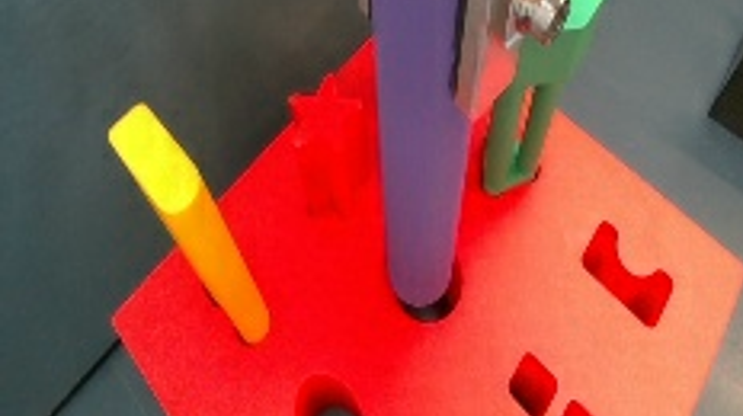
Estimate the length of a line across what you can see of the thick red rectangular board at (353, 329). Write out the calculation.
Physical span: about 30.0 cm
Edge pixels: (116, 329), (725, 329)
Span in the image = 725 - 116 = 609 px
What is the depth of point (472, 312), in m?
0.25
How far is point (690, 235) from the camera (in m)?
0.27
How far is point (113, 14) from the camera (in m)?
0.28
